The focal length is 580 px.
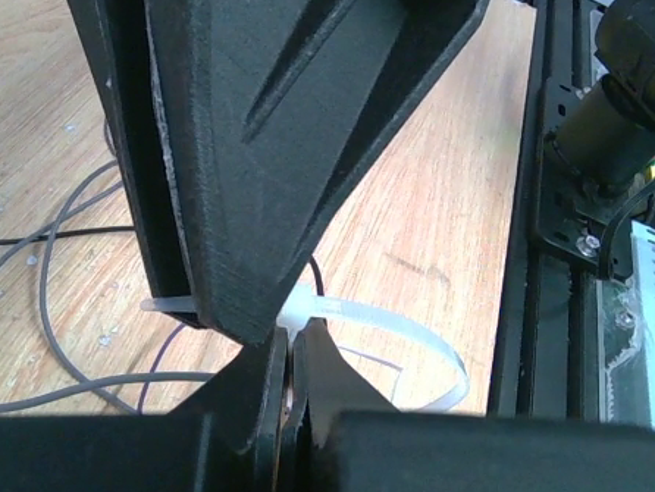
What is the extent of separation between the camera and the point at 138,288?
0.897ft

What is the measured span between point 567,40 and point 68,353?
546 millimetres

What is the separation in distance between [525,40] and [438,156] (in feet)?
0.728

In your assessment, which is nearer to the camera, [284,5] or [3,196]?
[284,5]

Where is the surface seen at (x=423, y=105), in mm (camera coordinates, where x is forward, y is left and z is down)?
(441, -72, -106)

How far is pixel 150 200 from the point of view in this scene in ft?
0.349

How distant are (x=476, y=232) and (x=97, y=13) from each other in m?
0.311

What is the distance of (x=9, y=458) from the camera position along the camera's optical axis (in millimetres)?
31

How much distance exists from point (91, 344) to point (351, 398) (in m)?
0.196

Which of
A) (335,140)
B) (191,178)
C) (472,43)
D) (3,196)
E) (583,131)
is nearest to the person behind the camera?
(191,178)

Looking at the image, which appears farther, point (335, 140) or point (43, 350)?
point (43, 350)

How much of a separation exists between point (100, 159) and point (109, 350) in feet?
0.387

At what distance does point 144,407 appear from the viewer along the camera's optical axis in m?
0.240

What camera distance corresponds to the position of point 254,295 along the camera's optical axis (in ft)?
0.321

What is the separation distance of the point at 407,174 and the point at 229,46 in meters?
0.312

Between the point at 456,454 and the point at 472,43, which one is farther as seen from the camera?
the point at 472,43

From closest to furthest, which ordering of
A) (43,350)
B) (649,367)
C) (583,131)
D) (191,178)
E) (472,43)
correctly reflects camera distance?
1. (191,178)
2. (43,350)
3. (649,367)
4. (583,131)
5. (472,43)

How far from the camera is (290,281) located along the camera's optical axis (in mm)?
104

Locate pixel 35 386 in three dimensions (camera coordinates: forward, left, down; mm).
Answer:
(230, 122, 59)

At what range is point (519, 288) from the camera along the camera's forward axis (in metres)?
0.361

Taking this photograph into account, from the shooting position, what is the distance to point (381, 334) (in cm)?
30.4

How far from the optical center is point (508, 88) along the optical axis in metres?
0.494

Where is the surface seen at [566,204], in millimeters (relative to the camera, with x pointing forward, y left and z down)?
(404, -162, -28)
